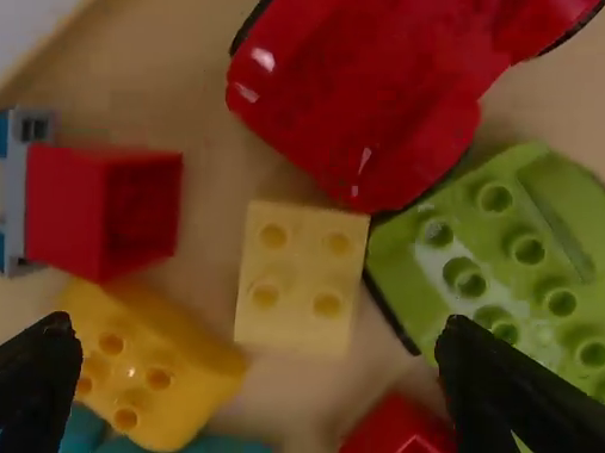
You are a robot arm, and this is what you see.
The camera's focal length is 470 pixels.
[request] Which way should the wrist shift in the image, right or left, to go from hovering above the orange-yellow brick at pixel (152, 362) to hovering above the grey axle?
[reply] Left
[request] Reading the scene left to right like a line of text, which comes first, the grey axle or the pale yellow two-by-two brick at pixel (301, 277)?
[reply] The grey axle
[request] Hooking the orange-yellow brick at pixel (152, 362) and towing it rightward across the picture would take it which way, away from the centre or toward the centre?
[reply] Toward the centre
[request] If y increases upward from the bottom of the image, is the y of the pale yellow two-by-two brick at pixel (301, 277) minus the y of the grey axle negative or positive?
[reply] Negative
